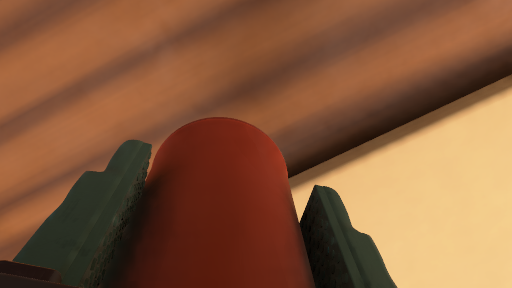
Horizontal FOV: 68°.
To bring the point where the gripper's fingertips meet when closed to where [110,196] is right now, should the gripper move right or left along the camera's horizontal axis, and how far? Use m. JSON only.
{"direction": "left", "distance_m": 0.030}

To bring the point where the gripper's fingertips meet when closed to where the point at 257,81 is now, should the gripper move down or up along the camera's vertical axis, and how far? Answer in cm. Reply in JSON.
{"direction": "up", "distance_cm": 6.3}

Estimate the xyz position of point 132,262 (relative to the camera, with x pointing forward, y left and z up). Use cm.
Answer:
(9.7, 3.2, -3.0)

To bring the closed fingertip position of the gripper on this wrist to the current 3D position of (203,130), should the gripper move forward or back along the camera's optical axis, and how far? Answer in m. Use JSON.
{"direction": "forward", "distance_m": 0.021}

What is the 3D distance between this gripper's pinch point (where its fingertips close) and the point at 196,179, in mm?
24

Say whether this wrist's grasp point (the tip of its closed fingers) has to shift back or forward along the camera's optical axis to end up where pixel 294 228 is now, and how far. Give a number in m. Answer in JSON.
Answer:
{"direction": "back", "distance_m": 0.022}

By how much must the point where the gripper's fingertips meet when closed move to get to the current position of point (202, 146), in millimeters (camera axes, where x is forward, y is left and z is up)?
(4, 12, 16)

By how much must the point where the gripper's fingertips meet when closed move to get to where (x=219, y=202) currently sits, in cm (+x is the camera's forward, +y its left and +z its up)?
(-3.5, 0.1, -0.1)

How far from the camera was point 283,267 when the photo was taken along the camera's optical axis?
100 millimetres

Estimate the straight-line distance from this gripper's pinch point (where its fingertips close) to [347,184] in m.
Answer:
0.137

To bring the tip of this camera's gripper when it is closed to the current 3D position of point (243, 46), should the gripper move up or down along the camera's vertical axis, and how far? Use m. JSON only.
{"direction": "up", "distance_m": 0.086}

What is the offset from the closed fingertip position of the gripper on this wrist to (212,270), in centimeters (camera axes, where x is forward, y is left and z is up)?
(-6.3, 0.0, -1.3)

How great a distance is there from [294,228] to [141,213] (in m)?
0.051

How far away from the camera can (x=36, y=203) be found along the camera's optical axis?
314 millimetres

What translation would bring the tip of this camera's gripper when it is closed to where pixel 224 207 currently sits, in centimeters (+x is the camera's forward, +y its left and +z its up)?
(-3.8, -0.1, -0.2)

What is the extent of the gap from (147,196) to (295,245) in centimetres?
5.4

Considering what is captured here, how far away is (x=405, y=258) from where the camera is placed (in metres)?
0.294

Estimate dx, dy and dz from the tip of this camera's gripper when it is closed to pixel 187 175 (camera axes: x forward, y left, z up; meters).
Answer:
(-0.018, 0.014, 0.006)

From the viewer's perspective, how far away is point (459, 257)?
0.972 ft

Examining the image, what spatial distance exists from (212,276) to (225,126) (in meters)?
0.098
